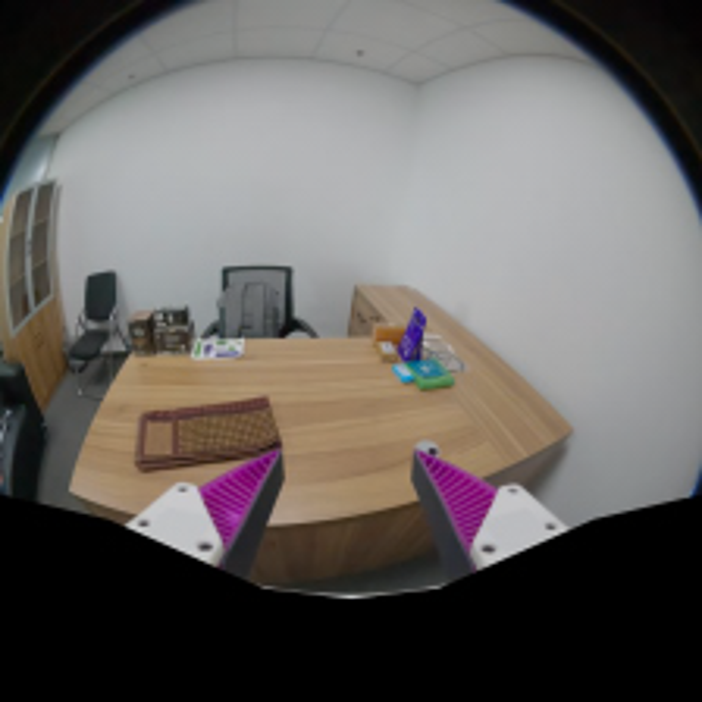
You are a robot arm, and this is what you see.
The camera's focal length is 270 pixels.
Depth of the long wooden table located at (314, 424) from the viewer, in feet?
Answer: Along the camera's viewing axis, the long wooden table located at (314, 424) is 2.2 feet out.
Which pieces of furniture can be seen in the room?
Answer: Desk, chairs, side cabinet, glass-doored cabinet
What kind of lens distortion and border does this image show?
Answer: Fisheye curvature with black edges
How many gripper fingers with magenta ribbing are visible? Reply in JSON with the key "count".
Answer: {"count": 2}
